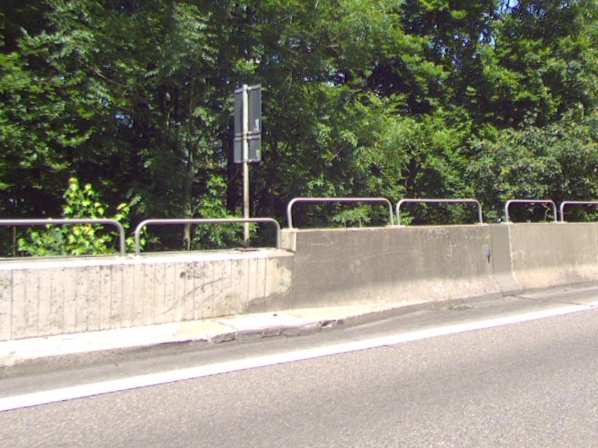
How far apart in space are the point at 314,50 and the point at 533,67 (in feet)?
37.5

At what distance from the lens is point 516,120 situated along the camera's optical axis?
89.4 ft

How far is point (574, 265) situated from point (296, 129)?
604 centimetres

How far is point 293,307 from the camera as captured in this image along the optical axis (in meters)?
9.05

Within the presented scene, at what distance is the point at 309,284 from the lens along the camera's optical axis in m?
9.24

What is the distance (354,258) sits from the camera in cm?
976

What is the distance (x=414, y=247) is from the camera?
10604 mm

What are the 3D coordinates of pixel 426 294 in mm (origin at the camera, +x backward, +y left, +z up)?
(-10547, -1908, -1006)

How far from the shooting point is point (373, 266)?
9.99 meters

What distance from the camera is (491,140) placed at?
24.4m

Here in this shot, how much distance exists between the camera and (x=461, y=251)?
1128cm

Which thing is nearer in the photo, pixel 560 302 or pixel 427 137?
pixel 560 302

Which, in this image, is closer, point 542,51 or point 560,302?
point 560,302

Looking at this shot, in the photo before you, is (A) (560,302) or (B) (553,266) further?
(B) (553,266)

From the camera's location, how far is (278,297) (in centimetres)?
889

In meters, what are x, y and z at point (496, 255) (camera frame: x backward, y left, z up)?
(-11.87, -3.33, -0.52)

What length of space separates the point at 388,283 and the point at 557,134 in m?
14.1

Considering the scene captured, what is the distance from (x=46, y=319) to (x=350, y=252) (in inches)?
164

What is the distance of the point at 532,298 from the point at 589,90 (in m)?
14.3

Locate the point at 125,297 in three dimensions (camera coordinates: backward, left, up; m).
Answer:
(-7.61, 1.84, -0.75)

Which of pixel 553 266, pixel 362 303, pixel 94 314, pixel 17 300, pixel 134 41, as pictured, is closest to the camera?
pixel 17 300

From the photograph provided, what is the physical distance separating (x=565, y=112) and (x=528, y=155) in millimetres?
2120

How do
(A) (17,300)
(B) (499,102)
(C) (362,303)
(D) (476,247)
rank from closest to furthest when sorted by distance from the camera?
(A) (17,300) → (C) (362,303) → (D) (476,247) → (B) (499,102)
